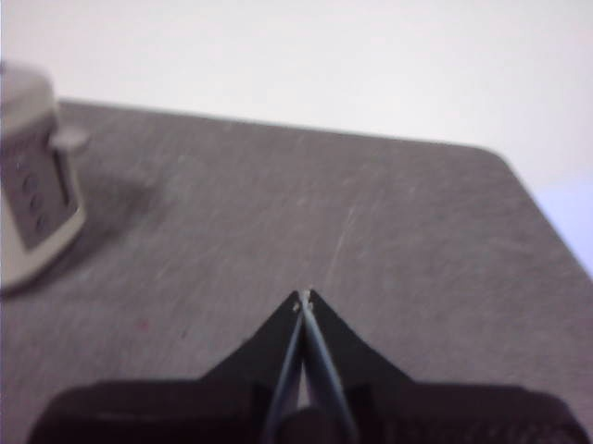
Depth of the spot at <106, 176> from the viewer?
57.4 centimeters

Estimate how far from the lens the toaster at <32, 185> is.
35.8 centimeters

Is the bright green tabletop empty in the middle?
It's empty there, but dark grey, not green.

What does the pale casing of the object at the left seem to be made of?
It looks like plastic.

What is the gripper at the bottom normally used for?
Grasping and holding objects.

Determine whether the spot at <448, 98> is located at a distance greater than 51 centimeters from the camera.
Yes

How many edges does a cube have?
Twelve.

